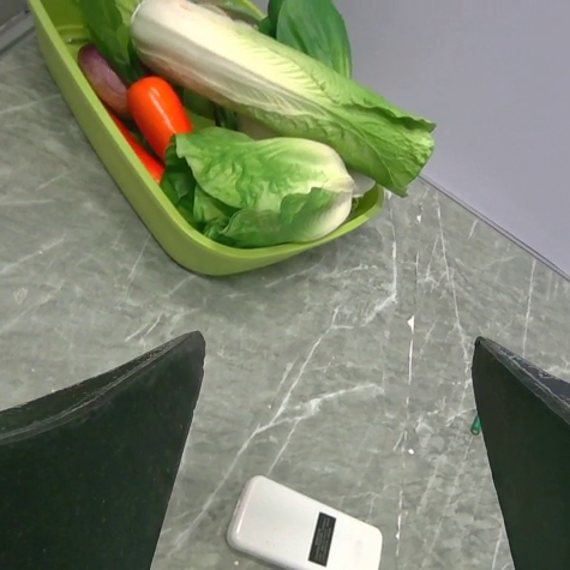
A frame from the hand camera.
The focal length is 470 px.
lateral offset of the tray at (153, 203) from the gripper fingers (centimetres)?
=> left by 16.3 cm
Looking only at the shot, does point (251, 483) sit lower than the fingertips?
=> yes
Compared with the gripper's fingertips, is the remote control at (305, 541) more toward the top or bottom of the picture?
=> bottom
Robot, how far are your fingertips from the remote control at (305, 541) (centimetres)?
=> 28.5 cm
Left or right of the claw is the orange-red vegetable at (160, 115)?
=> left
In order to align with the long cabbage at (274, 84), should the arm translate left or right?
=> left
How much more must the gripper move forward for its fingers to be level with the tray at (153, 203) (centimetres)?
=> 21.6 cm
